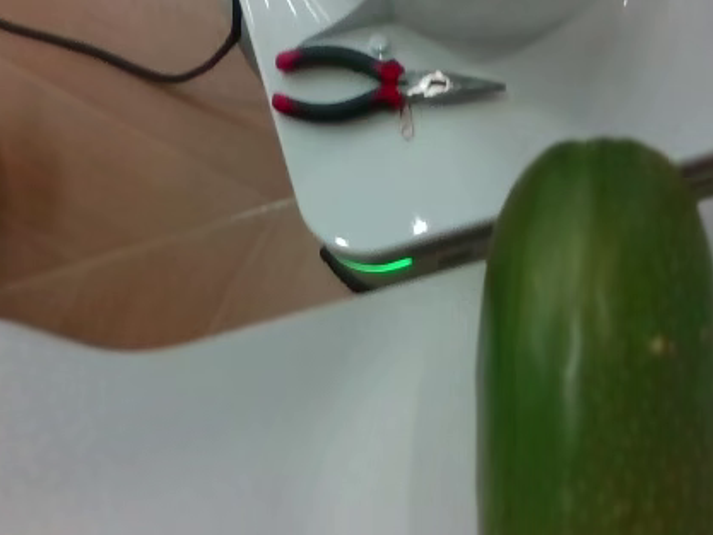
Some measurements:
Input: how far away is point (599,101) from the camera in this shot
Report lengths in centimetres. Digits only.
Output: 68.5
Input: Is the wooden floor located at (0,176) farther from the camera than point (330,433)?
Output: yes
Input: what depth is point (284,440) at
Report lengths in centimetres. Digits only.
Output: 19.5
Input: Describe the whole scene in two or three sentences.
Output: A large green object that looks like a zucchini or cucumber fills the right side of the view, close to the camera. Behind it, a pair of pliers with dark and red handles lies on a glossy white surface with a glowing green light at its edge. A brown floor with a black cable on it is visible at the left, and a plain white surface fills the lower left.
Input: What's the camera's distance to point (50,409) (centimetres)? Digits only.
Output: 20.0
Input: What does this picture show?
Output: It shows a big green vegetable-like object close to the camera, with pliers on a shiny white surface behind it and a brown floor to the left.
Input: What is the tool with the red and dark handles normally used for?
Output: Pliers like these are used for gripping, bending or cutting wire and small parts.
